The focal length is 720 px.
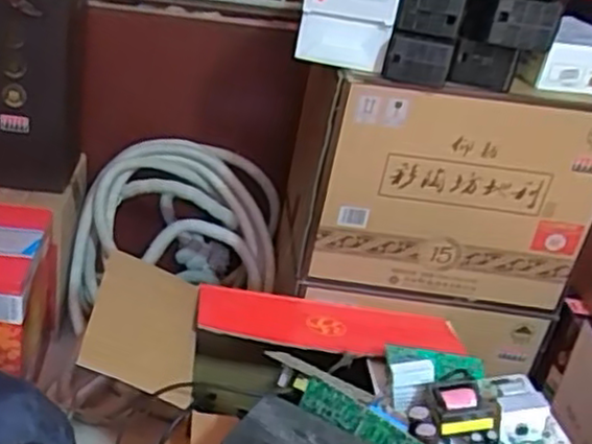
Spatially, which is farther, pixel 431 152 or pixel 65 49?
pixel 65 49

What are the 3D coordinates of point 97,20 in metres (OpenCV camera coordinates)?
(-0.358, -0.364, 1.269)

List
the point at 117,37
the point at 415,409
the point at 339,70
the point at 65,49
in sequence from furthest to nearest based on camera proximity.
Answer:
the point at 117,37
the point at 65,49
the point at 339,70
the point at 415,409

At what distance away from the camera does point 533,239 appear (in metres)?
1.082

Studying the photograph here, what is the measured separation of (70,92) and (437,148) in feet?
2.166

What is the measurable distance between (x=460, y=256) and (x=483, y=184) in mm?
113

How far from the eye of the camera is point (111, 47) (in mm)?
1312

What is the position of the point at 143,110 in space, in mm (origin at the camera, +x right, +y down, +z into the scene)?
(-301, -220, 1397)

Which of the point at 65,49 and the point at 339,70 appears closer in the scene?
the point at 339,70

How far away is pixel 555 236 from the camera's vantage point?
1.082 meters

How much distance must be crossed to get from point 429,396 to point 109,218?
72.8 centimetres

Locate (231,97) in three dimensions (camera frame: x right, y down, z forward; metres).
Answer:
(-0.122, -0.227, 1.326)

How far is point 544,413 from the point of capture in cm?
76.4

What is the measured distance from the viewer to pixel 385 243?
1082 mm

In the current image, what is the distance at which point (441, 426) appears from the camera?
758mm

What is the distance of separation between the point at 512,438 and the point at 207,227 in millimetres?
743

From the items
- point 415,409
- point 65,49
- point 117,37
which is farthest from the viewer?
point 117,37

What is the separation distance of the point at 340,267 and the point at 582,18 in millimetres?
505

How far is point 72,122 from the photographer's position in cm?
133.0

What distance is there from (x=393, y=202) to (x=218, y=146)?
47.9cm

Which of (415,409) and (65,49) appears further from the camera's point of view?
(65,49)

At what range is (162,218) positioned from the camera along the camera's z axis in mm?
1431

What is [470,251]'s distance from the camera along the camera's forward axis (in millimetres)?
1096
